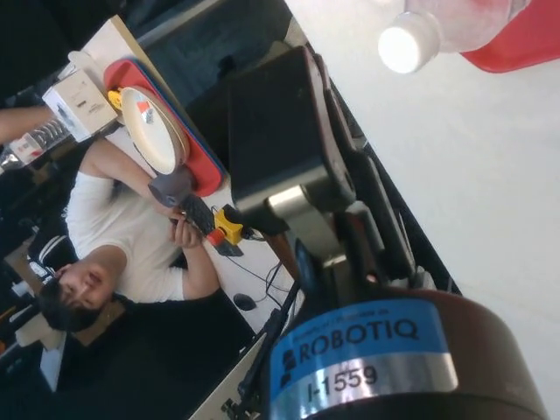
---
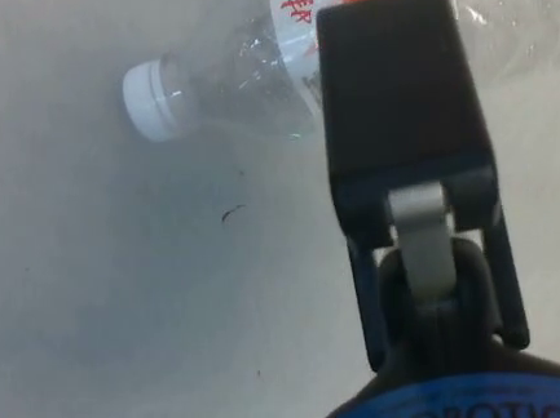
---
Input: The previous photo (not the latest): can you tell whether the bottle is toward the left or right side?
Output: left
